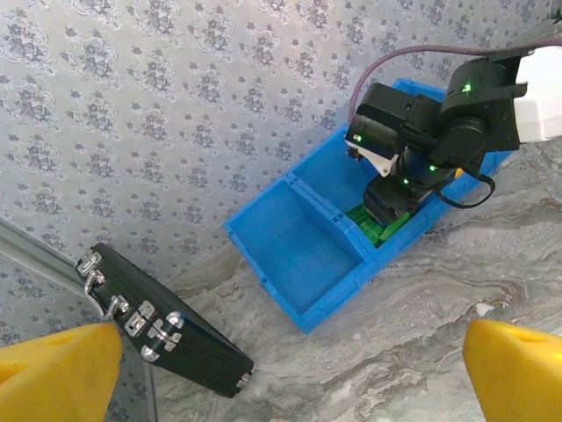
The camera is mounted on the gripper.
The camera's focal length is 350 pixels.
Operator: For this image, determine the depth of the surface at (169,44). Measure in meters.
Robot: approximately 0.538 m
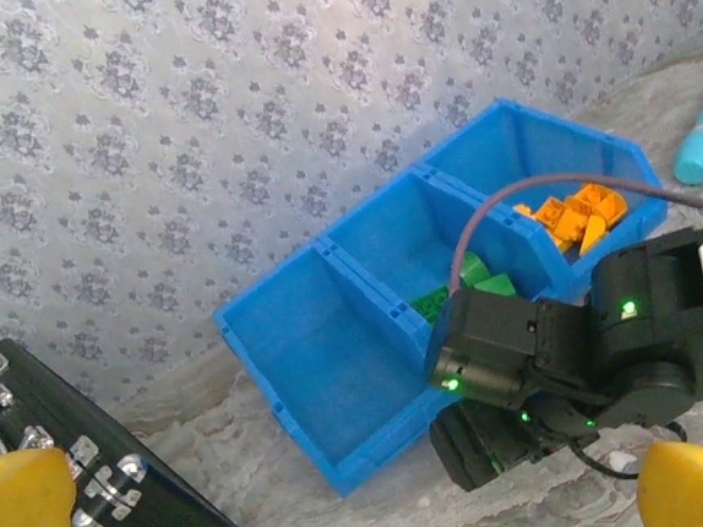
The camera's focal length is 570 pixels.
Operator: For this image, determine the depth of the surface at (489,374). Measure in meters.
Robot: approximately 0.333 m
